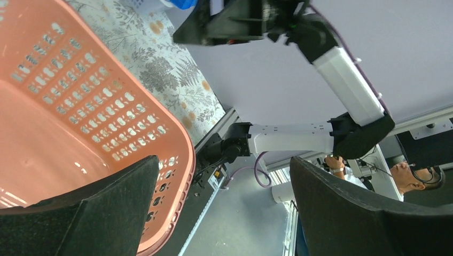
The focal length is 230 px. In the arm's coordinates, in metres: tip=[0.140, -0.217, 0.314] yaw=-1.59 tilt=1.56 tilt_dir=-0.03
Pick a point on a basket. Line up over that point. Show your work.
Basket: pixel (87, 122)
Where the gripper would land: (39, 235)
Error right in the picture ≈ -0.021 m (measured parallel to the ground, though from here the point appears right of the landing spot)
Error up in the picture ≈ 0.156 m
Picture right, in the arm's axes = (cos(yaw), sin(yaw)) = (cos(-1.59), sin(-1.59)) = (-0.019, -1.000)
Picture up, in the arm's axes = (-sin(yaw), cos(yaw)) = (1.000, -0.019)
Move = error right × picture right + error up × picture up = -0.021 × (-0.019, -1.000) + 0.156 × (1.000, -0.019) = (0.156, 0.018) m
Goal = tip + move = (0.140, -0.217) + (0.156, 0.018) = (0.296, -0.199) m
Distance to move = √(0.156² + 0.018²) = 0.157 m
Already lined up (within 0.02 m)? 0.157 ≥ 0.02, so no
